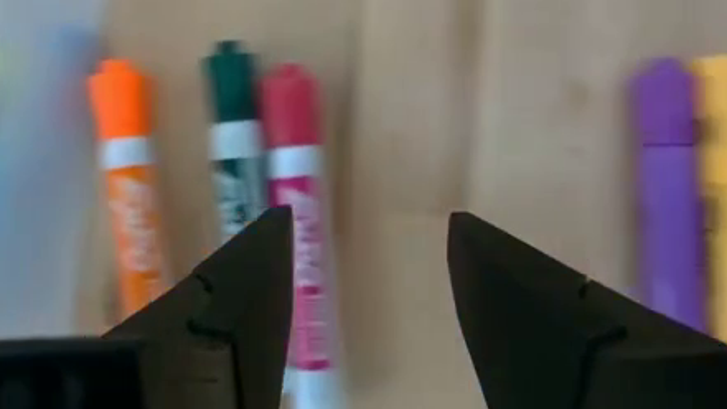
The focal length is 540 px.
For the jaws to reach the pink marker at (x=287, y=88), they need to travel 0.9 inches to the left, 0.4 inches up and 3.1 inches forward.
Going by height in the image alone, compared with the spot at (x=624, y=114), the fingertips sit lower.
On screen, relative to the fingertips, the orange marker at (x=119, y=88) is higher.
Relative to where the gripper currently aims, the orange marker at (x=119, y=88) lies 3.3 inches to the left and 0.4 inches up.
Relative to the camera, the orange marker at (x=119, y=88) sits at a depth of 7.3 inches.
